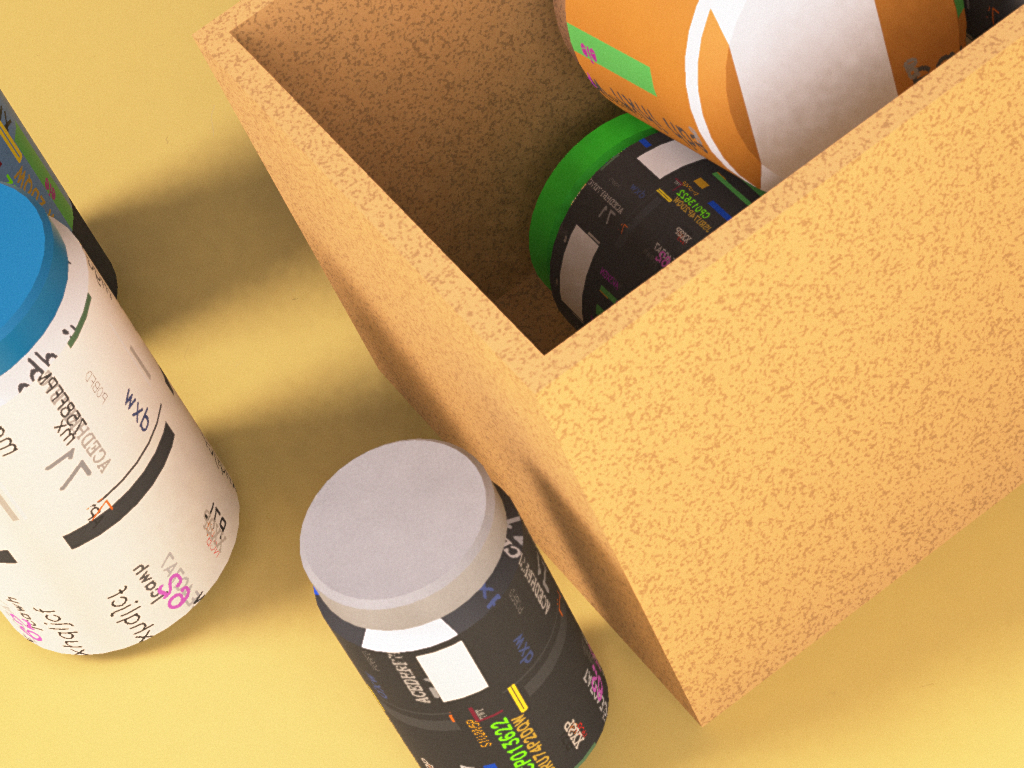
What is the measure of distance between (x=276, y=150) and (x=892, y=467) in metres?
0.210

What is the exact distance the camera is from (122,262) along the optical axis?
113.7 cm

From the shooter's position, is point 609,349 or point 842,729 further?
point 842,729

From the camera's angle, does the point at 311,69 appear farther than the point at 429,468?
Yes

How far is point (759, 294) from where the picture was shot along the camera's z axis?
833 mm

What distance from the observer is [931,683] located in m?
0.917

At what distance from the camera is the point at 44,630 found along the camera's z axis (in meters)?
1.011

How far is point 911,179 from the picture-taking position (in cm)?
84.0

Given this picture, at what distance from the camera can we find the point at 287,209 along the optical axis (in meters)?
1.127

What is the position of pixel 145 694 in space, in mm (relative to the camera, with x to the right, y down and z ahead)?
(-120, 102, 1008)

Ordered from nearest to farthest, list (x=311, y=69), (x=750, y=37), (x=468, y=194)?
1. (x=750, y=37)
2. (x=311, y=69)
3. (x=468, y=194)

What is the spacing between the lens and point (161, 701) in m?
1.004

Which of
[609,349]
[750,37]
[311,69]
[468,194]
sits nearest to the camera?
[609,349]

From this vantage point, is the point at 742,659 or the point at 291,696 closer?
the point at 742,659

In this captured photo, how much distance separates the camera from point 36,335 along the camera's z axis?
36.31 inches

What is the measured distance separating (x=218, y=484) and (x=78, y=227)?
13.5 cm

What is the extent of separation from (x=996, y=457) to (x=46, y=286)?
29.3 centimetres

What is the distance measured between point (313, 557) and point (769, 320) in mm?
147

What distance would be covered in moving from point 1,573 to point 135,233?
0.198 metres

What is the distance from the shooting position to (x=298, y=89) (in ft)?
3.153

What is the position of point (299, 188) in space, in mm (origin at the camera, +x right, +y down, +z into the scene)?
(-66, -60, 947)

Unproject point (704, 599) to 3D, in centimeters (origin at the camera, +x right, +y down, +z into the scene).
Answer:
(5.6, 6.3, 89.7)

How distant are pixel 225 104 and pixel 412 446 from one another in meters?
0.323
